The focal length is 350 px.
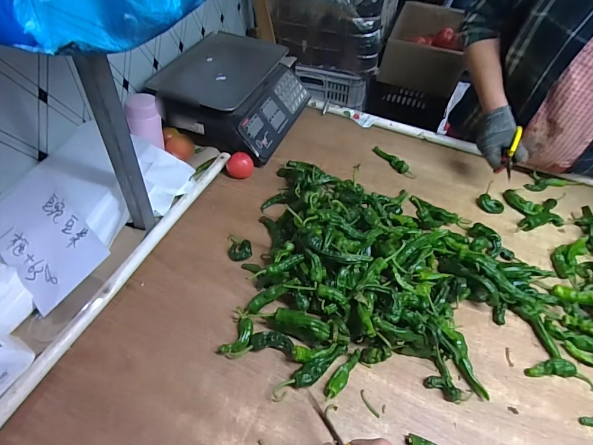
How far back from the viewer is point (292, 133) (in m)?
0.94

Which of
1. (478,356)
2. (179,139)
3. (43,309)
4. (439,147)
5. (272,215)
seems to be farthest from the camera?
(439,147)

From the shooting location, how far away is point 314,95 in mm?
1417

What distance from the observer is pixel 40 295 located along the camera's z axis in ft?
1.74

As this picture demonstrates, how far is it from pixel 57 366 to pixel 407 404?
1.702 ft

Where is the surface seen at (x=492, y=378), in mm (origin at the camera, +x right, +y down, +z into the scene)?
(306, 245, 571)

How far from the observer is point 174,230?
2.259ft

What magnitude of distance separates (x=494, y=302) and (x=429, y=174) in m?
0.39

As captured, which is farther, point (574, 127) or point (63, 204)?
point (574, 127)

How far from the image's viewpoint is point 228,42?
3.176 ft

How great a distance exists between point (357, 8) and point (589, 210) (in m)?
0.84

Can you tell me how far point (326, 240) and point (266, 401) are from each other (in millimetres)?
257

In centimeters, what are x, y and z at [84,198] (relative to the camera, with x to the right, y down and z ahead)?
(-35.6, -4.1, 57.2)

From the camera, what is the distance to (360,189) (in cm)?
66.5

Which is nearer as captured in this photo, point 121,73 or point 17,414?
point 17,414

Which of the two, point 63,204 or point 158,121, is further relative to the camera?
point 158,121

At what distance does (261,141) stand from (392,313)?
486mm

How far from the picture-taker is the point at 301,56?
1323mm

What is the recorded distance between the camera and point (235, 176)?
0.80 meters

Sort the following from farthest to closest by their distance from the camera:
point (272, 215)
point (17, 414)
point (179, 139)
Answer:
point (179, 139)
point (272, 215)
point (17, 414)

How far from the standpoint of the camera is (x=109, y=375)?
0.50 meters

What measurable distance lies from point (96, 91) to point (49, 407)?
0.43 m

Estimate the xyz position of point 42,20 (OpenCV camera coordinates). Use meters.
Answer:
(-0.229, -0.182, 0.305)
